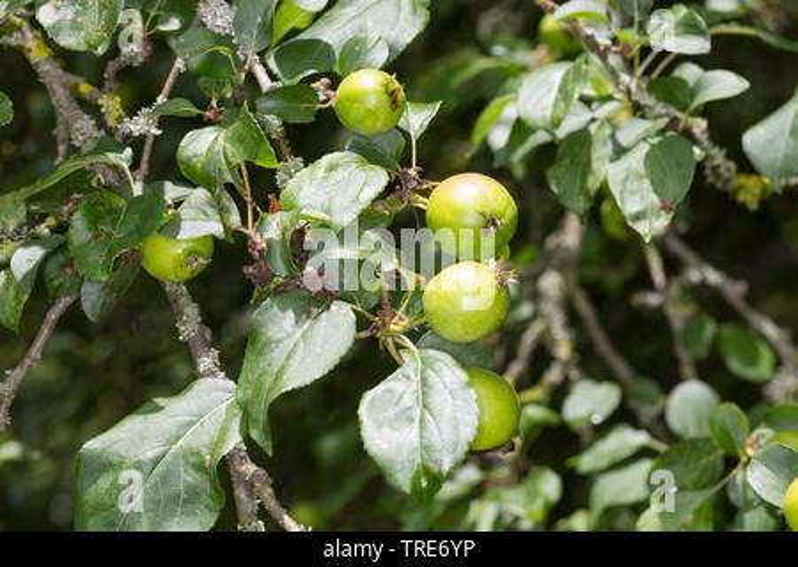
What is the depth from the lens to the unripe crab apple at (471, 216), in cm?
75.4
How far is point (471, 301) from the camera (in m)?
0.74
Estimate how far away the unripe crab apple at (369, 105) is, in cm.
77.0
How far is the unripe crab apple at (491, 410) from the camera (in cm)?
75.0
